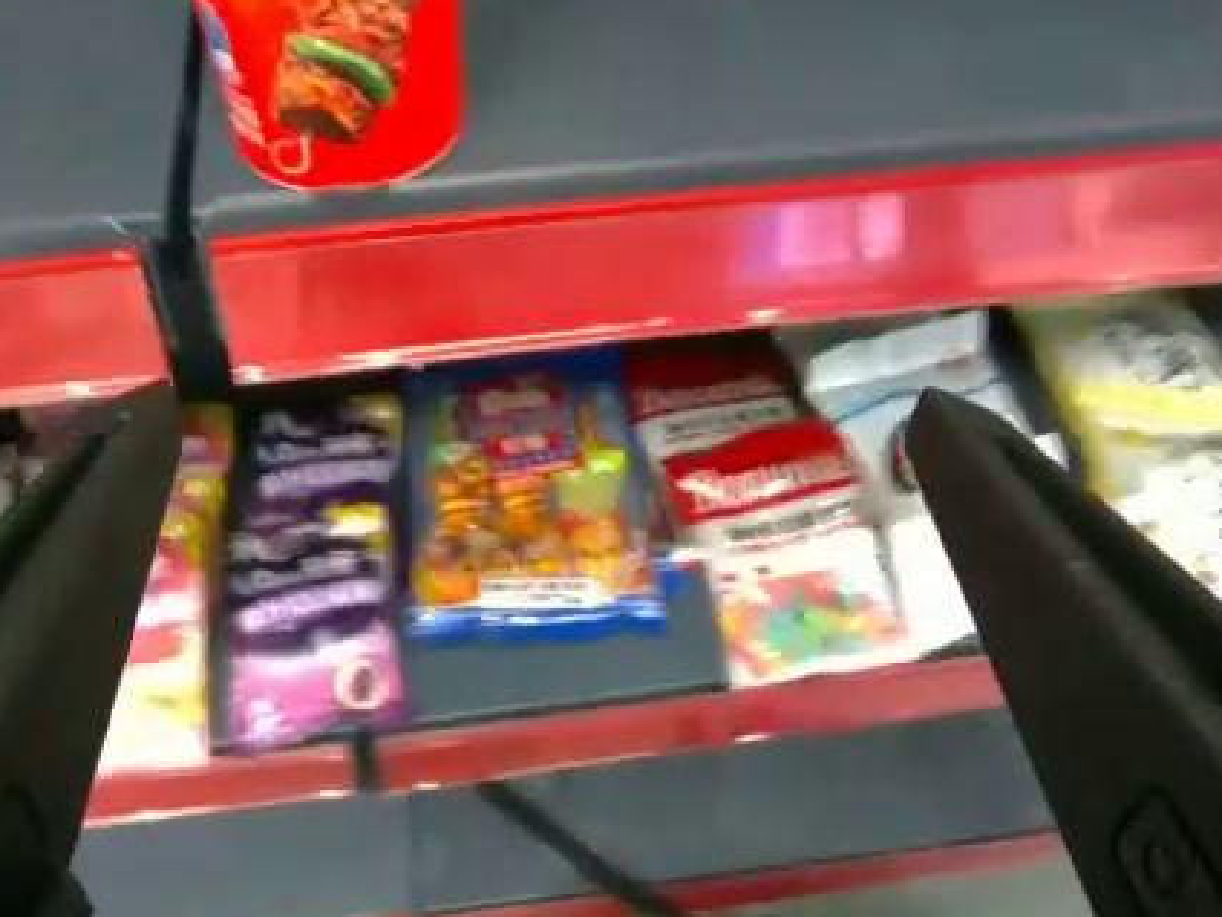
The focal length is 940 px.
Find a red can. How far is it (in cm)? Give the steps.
Location: (327, 41)
Edges: (211, 57), (459, 57)
Span in pixels = 459 − 211 = 248 px
Real span ≈ 6.1 cm
Distance from the camera = focal length × real span ÷ span in pixels = 940 × 6.1 ÷ 248 = 23.1 cm
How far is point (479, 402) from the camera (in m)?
0.657
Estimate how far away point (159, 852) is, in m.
0.893
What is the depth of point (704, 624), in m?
0.602
